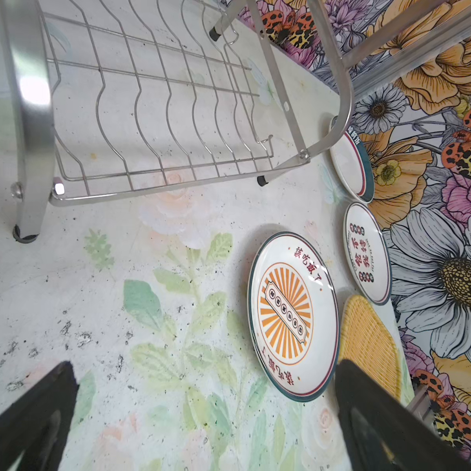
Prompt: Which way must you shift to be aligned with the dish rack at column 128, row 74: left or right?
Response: left

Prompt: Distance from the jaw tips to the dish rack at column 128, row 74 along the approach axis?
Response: 27.3 cm

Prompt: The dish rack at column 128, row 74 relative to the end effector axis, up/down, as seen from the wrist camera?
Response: up: 9.8 cm

